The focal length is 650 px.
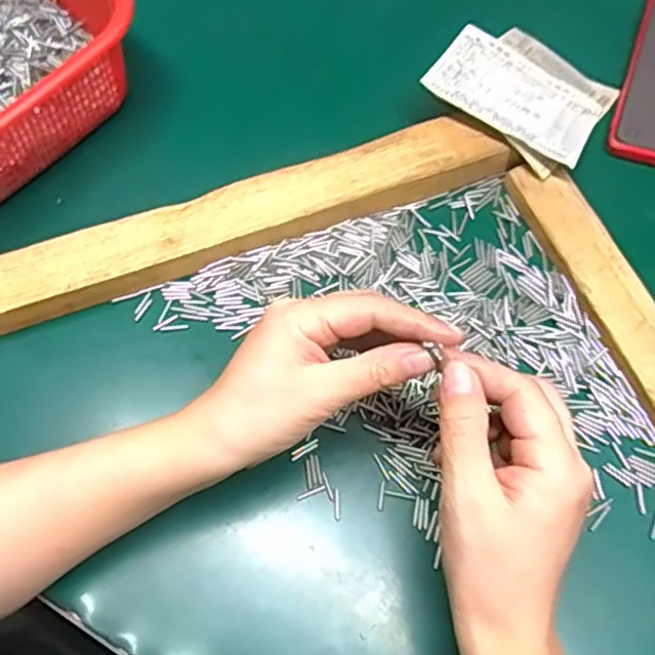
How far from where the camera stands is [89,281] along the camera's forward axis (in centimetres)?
39.1

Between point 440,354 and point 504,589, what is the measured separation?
0.103m

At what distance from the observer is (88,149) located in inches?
18.24

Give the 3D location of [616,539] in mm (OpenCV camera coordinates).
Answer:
(156, 116, 356)

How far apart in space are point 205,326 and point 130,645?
19.0cm

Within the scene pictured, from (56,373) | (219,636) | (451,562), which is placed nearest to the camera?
(451,562)

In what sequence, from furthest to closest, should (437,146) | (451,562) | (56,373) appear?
(437,146)
(56,373)
(451,562)

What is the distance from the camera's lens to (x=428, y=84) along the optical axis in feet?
1.454

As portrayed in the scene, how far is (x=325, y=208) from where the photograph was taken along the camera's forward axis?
42.1 cm

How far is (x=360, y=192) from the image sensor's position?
1.393 feet

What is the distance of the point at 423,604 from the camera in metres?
0.336

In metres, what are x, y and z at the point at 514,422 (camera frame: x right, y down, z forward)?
(0.078, 0.041, 0.280)

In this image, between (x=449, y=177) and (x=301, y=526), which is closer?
(x=301, y=526)

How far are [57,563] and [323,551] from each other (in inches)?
5.47

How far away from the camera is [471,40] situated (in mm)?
481

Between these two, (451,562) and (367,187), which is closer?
(451,562)

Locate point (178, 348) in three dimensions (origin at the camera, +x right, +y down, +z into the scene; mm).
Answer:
(-93, 13, 401)

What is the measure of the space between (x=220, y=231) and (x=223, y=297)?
0.041 meters

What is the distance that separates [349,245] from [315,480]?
0.504 feet

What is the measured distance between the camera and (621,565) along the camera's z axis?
0.351 m

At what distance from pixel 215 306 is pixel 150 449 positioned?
13.3cm

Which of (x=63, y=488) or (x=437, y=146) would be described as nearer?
(x=63, y=488)

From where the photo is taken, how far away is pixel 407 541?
35.0cm
